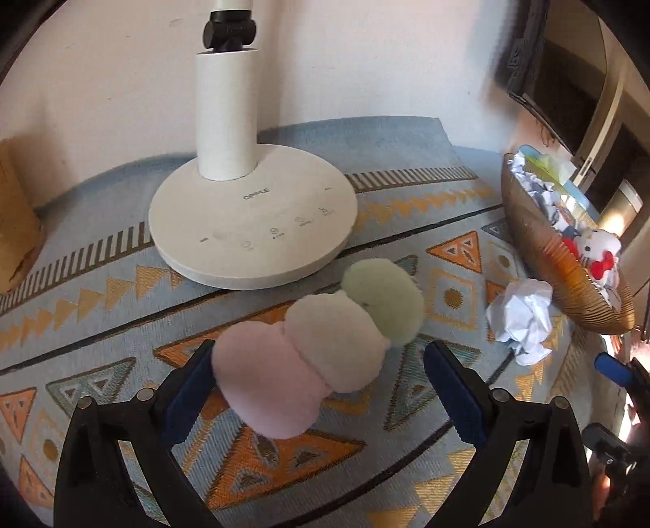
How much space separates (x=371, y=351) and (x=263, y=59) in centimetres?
25.5

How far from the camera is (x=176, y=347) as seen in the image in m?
0.112

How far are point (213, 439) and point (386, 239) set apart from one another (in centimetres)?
17.4

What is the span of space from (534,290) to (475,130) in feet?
1.394

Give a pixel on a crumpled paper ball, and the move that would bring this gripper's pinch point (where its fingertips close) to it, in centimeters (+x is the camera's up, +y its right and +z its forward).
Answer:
[520,321], offset (0.2, 12.8, -1.0)

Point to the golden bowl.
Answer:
(577, 284)

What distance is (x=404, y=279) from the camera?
123 mm

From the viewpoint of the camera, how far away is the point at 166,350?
11.0cm

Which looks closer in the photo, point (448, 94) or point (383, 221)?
point (383, 221)

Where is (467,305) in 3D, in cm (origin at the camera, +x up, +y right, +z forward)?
(-2.5, 10.7, 16.2)

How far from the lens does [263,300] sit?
139 millimetres

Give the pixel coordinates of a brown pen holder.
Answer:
(16, 219)

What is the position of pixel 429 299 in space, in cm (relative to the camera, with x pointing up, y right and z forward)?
(-1.9, 7.3, 15.9)

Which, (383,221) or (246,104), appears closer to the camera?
(246,104)

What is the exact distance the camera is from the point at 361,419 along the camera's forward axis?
4.25 inches

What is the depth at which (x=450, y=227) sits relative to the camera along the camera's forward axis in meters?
0.213

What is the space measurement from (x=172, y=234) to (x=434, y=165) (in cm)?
31.8

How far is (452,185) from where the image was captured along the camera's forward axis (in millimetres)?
269

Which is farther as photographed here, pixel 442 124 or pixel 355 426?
pixel 442 124

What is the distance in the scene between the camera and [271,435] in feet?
0.281
